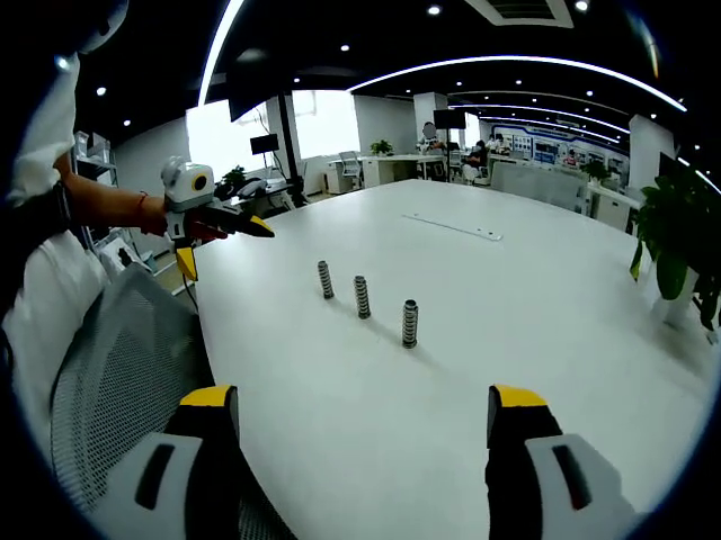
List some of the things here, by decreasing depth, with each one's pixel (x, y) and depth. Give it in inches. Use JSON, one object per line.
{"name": "white cabinet", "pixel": [336, 183], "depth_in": 182.9}
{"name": "office chair", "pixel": [353, 169], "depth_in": 168.0}
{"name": "green potted plant", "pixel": [380, 147], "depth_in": 160.0}
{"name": "office chair", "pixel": [455, 164], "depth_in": 156.1}
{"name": "office chair", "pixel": [482, 180], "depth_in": 154.2}
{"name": "white cabinet", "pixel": [376, 172], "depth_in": 147.9}
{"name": "black monitor", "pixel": [268, 143], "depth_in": 142.9}
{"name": "black monitor", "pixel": [447, 118], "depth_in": 115.8}
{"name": "green potted plant", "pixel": [232, 181], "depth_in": 101.3}
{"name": "metal spring", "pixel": [322, 267], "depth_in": 12.8}
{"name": "metal spring", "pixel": [359, 284], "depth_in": 11.1}
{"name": "metal spring", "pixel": [410, 308], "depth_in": 9.0}

